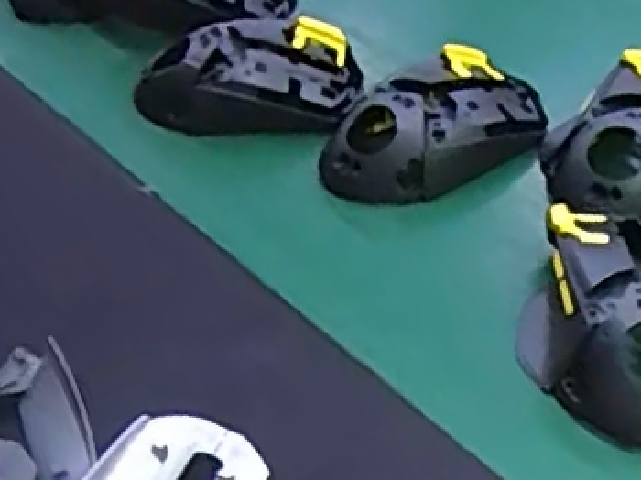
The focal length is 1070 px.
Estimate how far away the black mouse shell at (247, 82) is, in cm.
55.3
